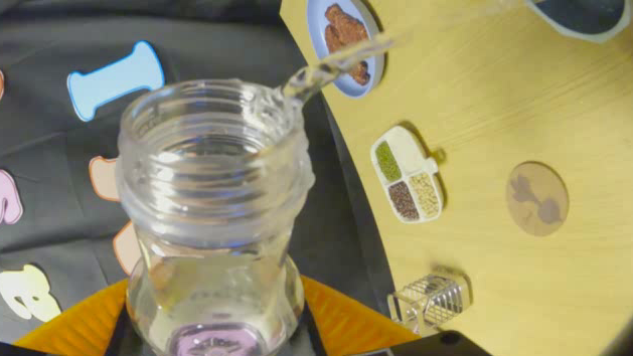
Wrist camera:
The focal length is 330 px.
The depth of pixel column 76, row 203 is 70 cm.
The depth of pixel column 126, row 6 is 76 cm.
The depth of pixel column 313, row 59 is 66 cm.
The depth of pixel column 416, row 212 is 48 cm.
